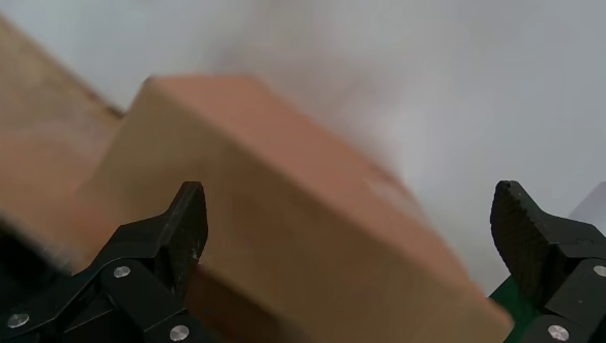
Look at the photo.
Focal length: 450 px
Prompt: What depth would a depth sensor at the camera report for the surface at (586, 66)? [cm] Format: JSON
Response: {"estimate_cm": 41.2}

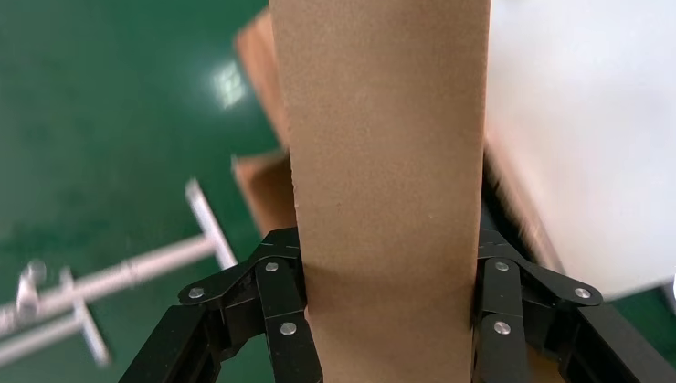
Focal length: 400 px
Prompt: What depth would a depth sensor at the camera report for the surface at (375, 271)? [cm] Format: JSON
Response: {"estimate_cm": 12.5}

